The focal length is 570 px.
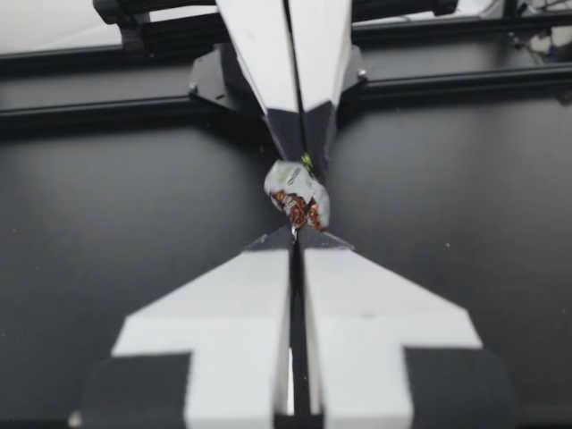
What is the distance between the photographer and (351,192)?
49.7 centimetres

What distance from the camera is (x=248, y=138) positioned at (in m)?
0.581

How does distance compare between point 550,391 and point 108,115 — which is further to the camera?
point 108,115

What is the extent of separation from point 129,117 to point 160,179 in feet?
0.435

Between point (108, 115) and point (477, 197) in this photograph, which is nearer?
point (477, 197)

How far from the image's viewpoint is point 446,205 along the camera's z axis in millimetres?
474

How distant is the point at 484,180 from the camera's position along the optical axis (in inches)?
19.55

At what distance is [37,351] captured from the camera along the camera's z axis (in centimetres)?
38.6

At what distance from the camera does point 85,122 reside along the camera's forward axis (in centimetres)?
63.0

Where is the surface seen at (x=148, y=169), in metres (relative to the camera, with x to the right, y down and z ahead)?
(-0.149, -0.041, 0.550)

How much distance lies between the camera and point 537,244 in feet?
1.413

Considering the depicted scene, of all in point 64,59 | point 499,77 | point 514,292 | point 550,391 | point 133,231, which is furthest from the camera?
point 64,59

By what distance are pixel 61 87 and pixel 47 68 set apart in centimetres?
7.1

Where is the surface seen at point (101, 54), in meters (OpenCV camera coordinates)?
(-0.267, -0.207, 0.752)

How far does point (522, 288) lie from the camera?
1.307 ft

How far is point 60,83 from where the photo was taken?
0.719 m

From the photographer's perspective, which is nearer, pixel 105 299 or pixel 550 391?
pixel 550 391

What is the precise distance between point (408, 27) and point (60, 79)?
455 mm

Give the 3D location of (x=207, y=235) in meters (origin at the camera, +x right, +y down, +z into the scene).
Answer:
(-0.078, 0.020, 0.467)

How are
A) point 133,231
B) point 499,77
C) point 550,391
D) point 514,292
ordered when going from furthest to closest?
point 499,77 > point 133,231 > point 514,292 > point 550,391

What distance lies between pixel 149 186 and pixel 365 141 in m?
0.211

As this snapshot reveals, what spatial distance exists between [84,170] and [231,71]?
0.184 metres

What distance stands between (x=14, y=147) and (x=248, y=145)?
0.824 feet
